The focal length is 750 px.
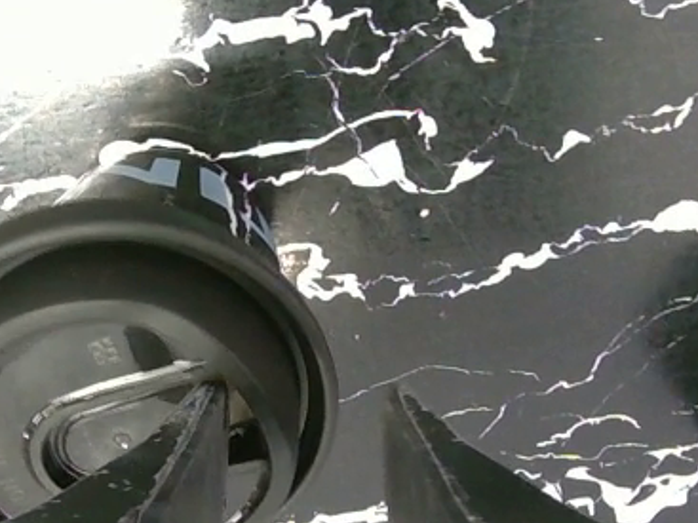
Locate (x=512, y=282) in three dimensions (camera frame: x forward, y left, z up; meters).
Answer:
(0.260, -0.056, -0.007)

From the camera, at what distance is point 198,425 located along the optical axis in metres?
0.112

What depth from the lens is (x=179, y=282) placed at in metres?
0.135

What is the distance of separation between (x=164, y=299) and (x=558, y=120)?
15.4cm

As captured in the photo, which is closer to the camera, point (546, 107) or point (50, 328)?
point (50, 328)

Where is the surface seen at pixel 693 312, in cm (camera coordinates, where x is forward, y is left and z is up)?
(27.4, -12.4, -1.9)

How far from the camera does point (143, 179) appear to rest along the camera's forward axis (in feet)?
0.575

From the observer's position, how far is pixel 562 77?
0.232m

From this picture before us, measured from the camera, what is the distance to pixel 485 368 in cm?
27.4

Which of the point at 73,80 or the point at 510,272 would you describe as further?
the point at 510,272

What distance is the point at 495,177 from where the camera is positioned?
0.798 feet

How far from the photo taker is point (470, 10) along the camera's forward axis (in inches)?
8.68

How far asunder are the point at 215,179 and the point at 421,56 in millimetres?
73

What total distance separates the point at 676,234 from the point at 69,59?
203 millimetres

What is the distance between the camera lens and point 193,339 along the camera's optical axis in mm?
131

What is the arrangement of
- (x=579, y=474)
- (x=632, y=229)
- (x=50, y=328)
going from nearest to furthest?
(x=50, y=328)
(x=632, y=229)
(x=579, y=474)

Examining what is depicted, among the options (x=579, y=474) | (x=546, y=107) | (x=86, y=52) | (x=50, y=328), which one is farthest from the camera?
(x=579, y=474)

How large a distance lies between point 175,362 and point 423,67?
5.12 inches

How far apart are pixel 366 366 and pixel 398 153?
7.9cm

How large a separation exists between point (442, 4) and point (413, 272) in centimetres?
8.5

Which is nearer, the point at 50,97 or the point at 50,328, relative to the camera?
the point at 50,328

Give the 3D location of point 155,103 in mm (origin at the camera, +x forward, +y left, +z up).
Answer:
(221, 58, 47)

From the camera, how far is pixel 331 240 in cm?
24.6
